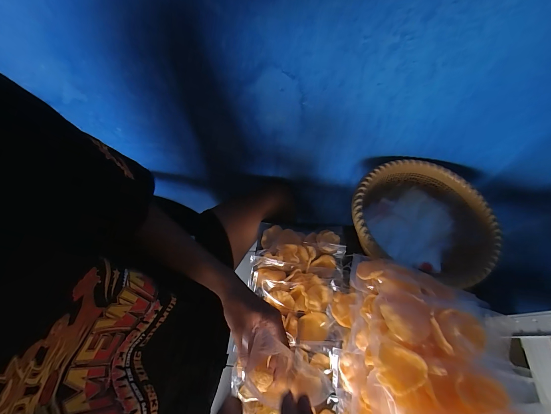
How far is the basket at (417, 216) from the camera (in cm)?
54.3
